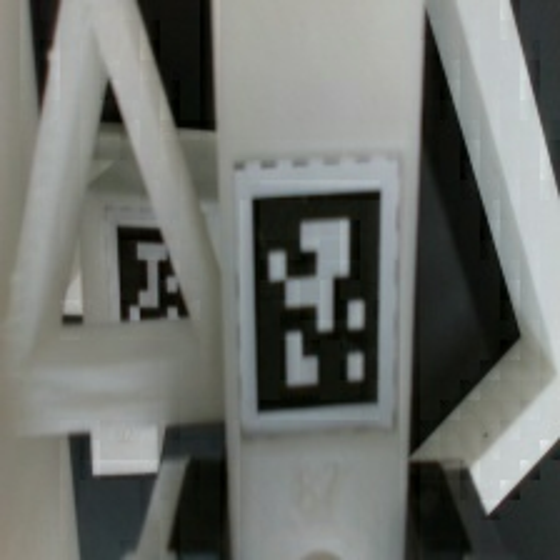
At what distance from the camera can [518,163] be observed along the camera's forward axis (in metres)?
0.172

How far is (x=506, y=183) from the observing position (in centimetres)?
17.4

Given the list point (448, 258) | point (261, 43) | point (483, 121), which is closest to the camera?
point (261, 43)

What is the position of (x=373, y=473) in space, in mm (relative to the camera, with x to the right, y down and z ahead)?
(17, 21, 75)

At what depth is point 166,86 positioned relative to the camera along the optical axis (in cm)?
18.7

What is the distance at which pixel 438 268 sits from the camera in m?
0.207

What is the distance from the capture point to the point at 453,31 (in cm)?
17.0

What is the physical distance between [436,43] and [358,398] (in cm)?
15.0

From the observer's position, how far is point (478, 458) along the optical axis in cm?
19.6

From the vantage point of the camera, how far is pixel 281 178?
6.6 centimetres

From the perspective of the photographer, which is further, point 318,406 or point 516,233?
point 516,233

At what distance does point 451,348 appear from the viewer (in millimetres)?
214

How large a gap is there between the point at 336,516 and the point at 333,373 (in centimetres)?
1.6

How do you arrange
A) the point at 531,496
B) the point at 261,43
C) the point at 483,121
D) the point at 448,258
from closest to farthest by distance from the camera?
1. the point at 261,43
2. the point at 483,121
3. the point at 448,258
4. the point at 531,496

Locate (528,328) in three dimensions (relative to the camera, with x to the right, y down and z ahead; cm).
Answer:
(12.5, 1.5, 20.2)

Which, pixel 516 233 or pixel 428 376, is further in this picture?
pixel 428 376

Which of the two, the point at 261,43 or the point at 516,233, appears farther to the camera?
the point at 516,233

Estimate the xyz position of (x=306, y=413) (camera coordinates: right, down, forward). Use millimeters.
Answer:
(4, 14, 72)

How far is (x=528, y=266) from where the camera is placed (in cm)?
18.0

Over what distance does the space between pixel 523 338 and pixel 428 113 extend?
86mm

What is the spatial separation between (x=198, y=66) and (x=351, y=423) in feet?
0.472

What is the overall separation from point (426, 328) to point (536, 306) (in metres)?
0.050

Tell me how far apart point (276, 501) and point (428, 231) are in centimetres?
15.4
